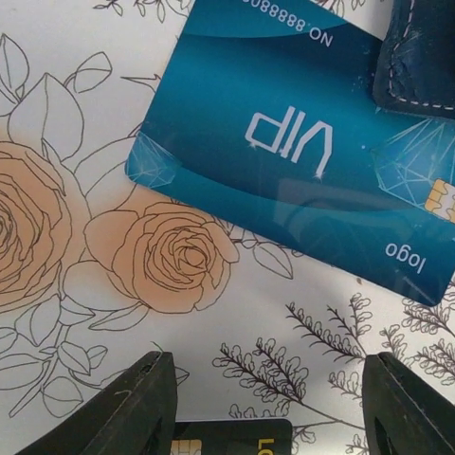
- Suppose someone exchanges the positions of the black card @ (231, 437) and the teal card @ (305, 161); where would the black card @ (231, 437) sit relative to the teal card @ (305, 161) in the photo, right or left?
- right
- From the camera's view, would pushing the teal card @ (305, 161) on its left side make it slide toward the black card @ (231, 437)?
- no
